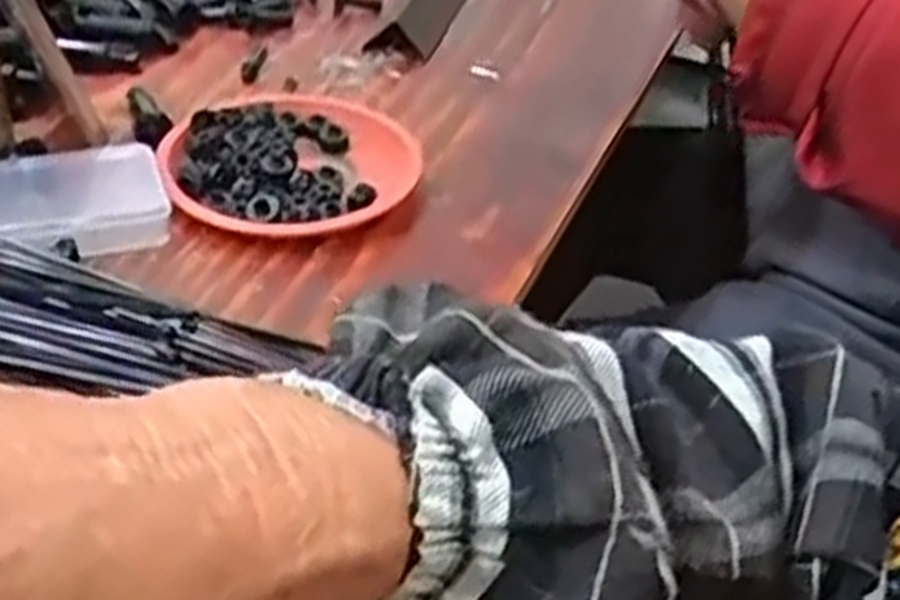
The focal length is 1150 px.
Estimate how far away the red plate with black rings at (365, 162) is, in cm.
69.2
